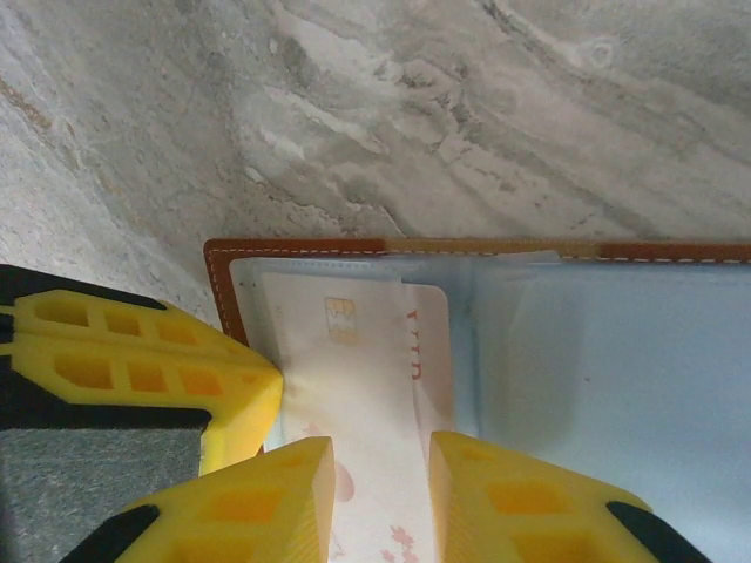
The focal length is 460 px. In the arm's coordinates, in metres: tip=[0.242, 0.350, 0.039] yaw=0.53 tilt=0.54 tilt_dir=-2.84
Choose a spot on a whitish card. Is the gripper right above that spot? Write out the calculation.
Whitish card: at (352, 375)
Where the gripper would land: (409, 422)
Gap right in the picture ≈ -0.015 m
Gap up in the picture ≈ 0.008 m
Picture right, in the arm's axes = (cos(yaw), sin(yaw)) = (cos(0.53), sin(0.53)) = (0.863, 0.506)
Picture up, in the arm's axes = (-sin(yaw), cos(yaw)) = (-0.506, 0.863)
Move = gap right × picture right + gap up × picture up = -0.015 × (0.863, 0.506) + 0.008 × (-0.506, 0.863) = (-0.017, -0.001) m
Target = tip + move = (0.242, 0.350) + (-0.017, -0.001) = (0.225, 0.349) m
Length of the move = √((-0.017)² + (-0.001)²) = 0.017 m
Lined up (within 0.02 m)? 0.017 < 0.02, so yes
